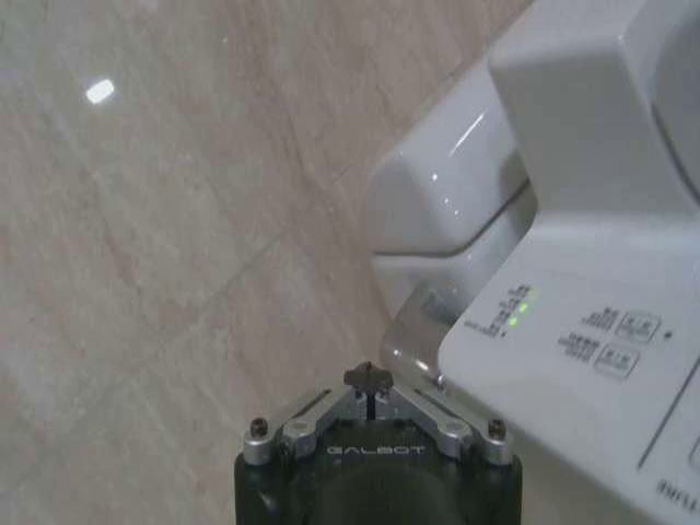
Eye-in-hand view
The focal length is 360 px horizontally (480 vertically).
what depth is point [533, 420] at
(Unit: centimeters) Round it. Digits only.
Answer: 13
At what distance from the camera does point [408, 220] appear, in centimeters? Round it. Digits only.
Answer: 27
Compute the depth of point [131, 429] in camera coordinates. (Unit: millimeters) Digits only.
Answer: 317
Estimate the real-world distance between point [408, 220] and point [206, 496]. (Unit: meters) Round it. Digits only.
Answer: 0.27
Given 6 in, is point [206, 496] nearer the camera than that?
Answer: no
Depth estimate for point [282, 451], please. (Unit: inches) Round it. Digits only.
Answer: 5
